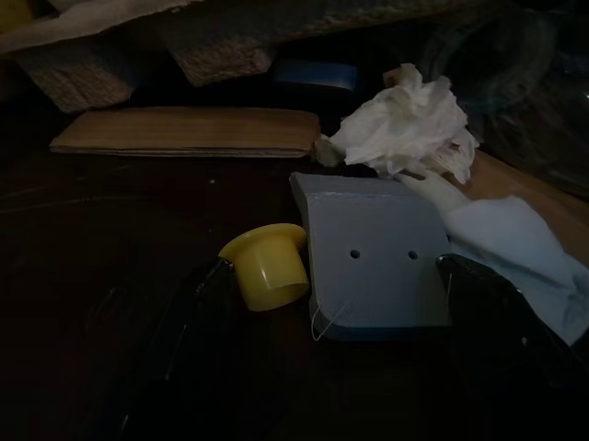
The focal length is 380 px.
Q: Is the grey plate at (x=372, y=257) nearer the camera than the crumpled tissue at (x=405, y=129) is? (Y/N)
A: Y
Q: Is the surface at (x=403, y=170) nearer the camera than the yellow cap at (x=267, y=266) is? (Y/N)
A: N
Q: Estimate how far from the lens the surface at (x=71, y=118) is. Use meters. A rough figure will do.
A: 0.22 meters
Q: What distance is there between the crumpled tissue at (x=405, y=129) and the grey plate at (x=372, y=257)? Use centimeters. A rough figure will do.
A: 7 centimeters
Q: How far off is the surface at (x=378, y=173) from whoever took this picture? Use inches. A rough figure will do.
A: 6 inches
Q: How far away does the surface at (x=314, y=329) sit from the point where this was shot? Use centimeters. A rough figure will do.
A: 11 centimeters
